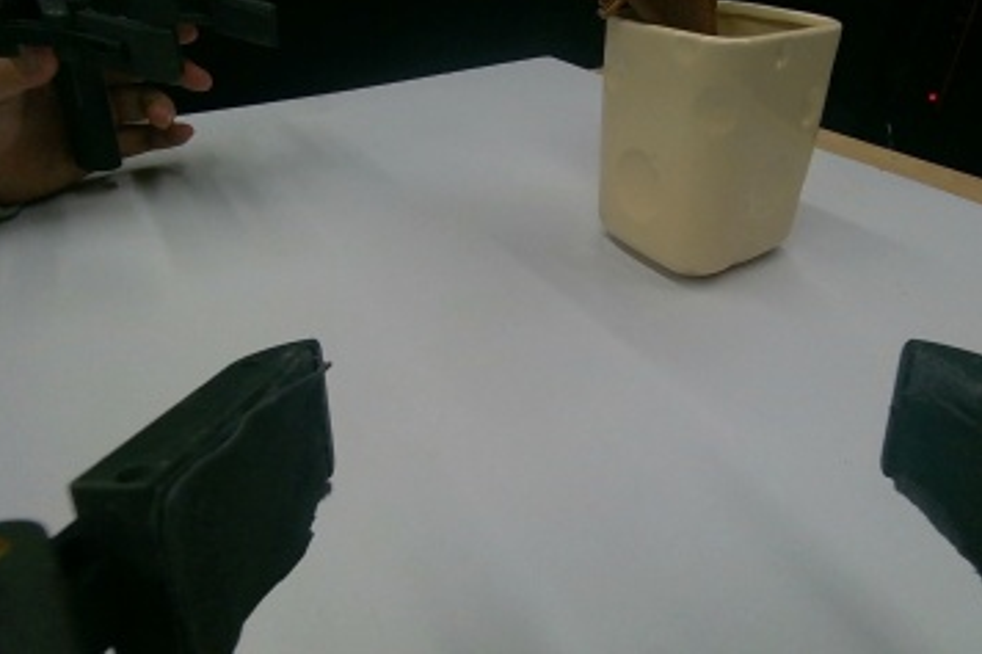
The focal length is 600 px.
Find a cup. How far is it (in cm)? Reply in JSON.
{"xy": [710, 128], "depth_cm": 24.3}
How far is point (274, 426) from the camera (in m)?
0.074
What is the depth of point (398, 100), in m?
0.528
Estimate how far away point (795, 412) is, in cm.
21.8
